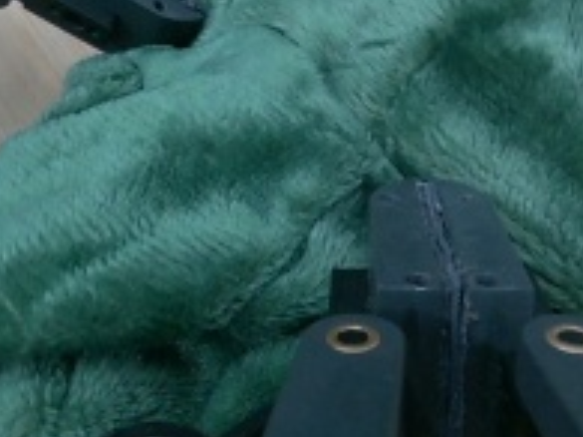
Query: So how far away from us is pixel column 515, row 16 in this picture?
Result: 12.5 centimetres or so.
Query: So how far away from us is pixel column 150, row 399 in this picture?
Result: 10.2 centimetres or so.
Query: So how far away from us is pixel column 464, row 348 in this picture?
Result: 7.7 centimetres or so.
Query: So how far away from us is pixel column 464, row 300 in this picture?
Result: 7.6 centimetres or so.
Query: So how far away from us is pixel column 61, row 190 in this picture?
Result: 11.8 centimetres or so.
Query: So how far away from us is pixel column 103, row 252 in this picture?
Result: 10.3 centimetres or so.
